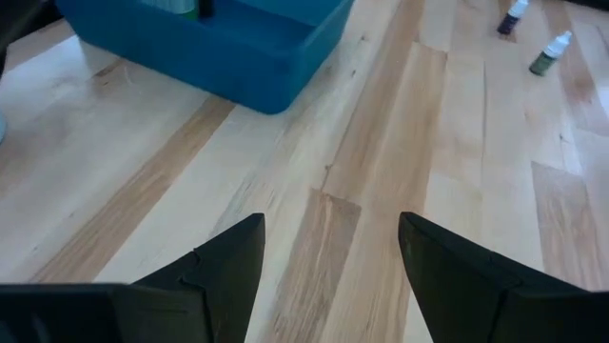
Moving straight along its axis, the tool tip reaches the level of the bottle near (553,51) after 11.1 in.
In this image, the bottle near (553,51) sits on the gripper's right.
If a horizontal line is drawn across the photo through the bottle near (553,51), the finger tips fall below it.
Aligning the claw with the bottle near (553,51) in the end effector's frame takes 10.7 in right and 2.7 in up.
